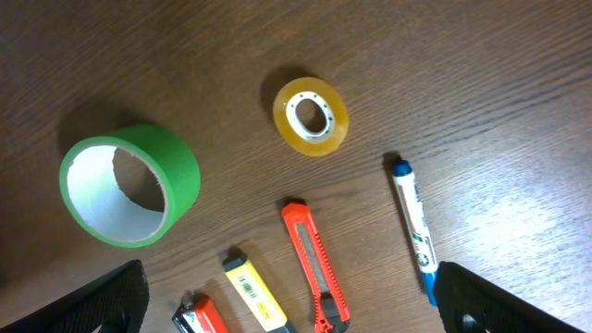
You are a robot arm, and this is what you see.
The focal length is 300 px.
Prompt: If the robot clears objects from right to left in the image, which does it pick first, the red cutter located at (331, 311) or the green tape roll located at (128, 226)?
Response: the red cutter

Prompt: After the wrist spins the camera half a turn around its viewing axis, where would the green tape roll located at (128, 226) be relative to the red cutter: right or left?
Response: right

